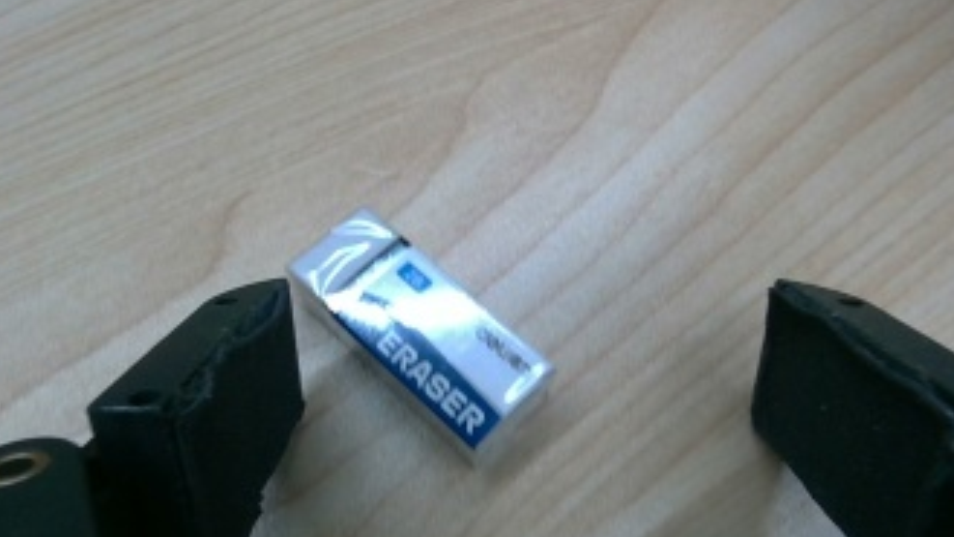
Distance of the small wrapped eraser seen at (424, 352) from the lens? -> 9.3 centimeters
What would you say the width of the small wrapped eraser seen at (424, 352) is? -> 1.7 centimeters
